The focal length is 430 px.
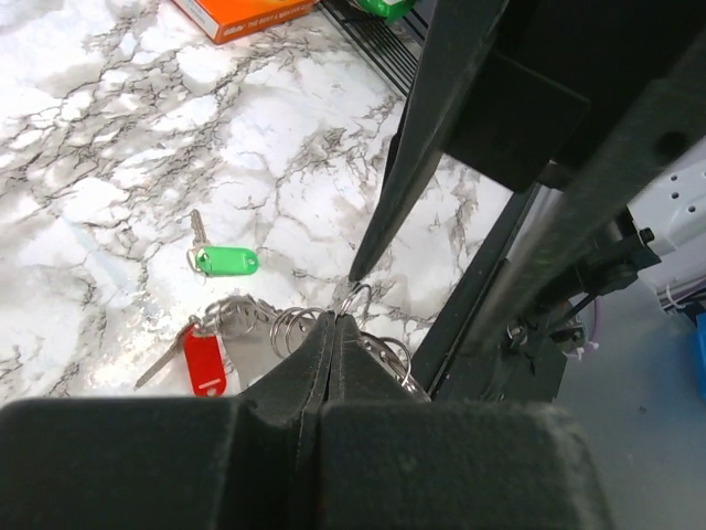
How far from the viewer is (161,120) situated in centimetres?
35.8

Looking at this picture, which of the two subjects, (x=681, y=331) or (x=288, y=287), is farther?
(x=681, y=331)

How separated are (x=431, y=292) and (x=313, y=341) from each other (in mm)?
335

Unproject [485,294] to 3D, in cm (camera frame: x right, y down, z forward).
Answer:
(14.7, 2.7, 48.8)

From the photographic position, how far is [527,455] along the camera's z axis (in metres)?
0.031

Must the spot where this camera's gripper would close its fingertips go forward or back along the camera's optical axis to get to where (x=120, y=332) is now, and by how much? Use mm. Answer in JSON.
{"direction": "forward", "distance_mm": 121}

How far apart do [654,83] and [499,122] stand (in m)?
0.055

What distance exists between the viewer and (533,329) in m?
0.483

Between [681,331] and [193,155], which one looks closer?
[193,155]

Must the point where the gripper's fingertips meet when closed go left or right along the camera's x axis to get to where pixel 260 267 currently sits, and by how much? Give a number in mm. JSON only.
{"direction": "left", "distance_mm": 70}

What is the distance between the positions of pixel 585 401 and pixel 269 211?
1.344ft

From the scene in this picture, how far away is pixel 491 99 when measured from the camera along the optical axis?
0.509 ft

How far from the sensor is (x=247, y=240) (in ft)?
1.150

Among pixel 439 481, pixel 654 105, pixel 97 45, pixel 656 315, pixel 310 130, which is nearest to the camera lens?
pixel 439 481

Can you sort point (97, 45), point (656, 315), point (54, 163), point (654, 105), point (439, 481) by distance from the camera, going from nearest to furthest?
point (439, 481), point (654, 105), point (54, 163), point (97, 45), point (656, 315)

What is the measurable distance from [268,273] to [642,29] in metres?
0.282

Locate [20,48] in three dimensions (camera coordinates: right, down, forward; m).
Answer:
(-0.251, -0.166, 0.320)

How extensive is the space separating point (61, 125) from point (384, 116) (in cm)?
34.8

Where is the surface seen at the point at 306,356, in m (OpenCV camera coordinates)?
(-0.012, 0.021, 0.104)

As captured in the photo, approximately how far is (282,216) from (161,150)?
110mm

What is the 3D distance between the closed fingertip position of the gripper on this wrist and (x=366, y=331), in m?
0.227

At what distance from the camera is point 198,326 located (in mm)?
297

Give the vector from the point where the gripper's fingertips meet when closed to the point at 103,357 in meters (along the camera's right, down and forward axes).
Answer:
(-0.147, 0.034, 0.110)

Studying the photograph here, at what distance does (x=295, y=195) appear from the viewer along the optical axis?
399 millimetres

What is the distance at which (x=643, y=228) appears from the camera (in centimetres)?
40.8

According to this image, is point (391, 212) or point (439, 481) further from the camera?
point (391, 212)

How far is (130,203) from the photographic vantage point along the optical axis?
31.2cm
